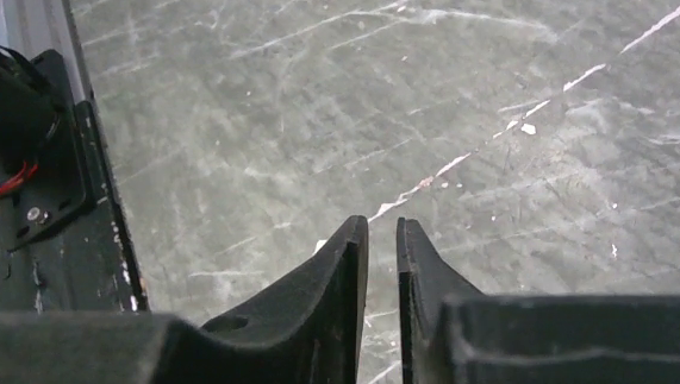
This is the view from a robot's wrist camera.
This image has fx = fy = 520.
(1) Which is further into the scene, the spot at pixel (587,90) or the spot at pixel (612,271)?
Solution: The spot at pixel (587,90).
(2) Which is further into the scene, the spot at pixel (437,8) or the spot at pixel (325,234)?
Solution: The spot at pixel (437,8).
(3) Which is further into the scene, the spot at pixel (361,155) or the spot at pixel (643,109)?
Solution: The spot at pixel (361,155).
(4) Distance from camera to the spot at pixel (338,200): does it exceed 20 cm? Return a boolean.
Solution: True
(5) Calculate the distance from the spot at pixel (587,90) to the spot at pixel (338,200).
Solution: 16.5 cm.
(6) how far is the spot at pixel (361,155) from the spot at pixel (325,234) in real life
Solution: 5.7 cm.
